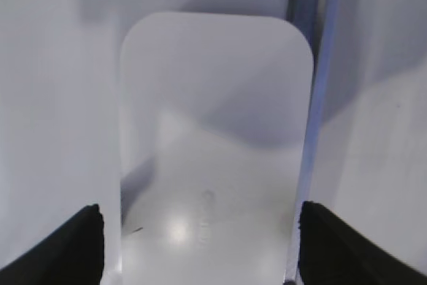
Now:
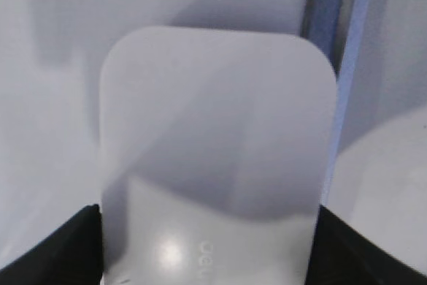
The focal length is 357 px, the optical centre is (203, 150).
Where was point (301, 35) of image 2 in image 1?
[286, 19]
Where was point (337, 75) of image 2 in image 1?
[316, 56]
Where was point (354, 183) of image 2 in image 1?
[334, 153]
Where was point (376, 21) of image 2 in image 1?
[349, 11]
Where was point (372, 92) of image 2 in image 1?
[348, 73]
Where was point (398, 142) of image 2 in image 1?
[372, 117]
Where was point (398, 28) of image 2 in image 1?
[368, 18]
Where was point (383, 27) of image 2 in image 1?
[356, 16]
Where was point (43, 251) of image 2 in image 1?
on the gripper
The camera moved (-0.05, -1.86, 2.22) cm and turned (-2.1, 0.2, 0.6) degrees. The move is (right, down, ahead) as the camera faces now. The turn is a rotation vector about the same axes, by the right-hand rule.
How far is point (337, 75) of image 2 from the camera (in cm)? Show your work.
In image 1: (316, 56)
Lens distortion: small
Corrected for the turn = (316, 56) rotated by (2.1, -0.2, -0.6) degrees = (315, 41)
Shift in y = 41 - 75 = -34 px
Pixels from centre = 41 - 150 = -109 px
Depth = (focal length · move down - pixels from centre · move ahead) / shift = (357 · (-1.86) - (-109) · 2.22) / (-34) = (-664.02 - (-241.98)) / (-34) = -422.04 / (-34) = 12.4 cm
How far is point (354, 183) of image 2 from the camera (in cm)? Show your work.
In image 1: (334, 153)
Lens distortion: small
Corrected for the turn = (334, 153) rotated by (2.1, -0.2, -0.6) degrees = (333, 139)
Shift in y = 139 - 183 = -44 px
Pixels from centre = 139 - 150 = -11 px
Depth = (focal length · move down - pixels from centre · move ahead) / shift = (357 · (-1.86) - (-11) · 2.22) / (-44) = (-664.02 - (-24.42)) / (-44) = -639.6 / (-44) = 14.5 cm
